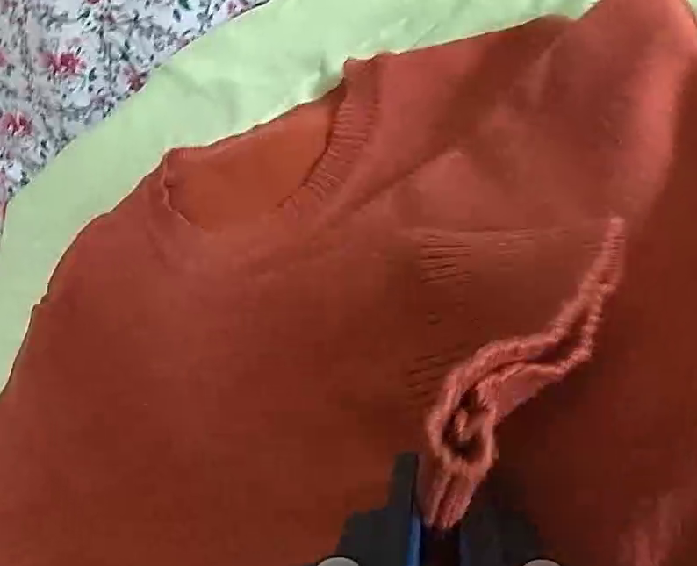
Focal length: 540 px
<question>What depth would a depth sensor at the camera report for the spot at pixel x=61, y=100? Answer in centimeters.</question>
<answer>47.9</answer>
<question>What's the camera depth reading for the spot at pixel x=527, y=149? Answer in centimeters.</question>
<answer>15.8</answer>
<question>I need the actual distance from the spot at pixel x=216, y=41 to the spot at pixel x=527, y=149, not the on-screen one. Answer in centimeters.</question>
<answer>32.8</answer>
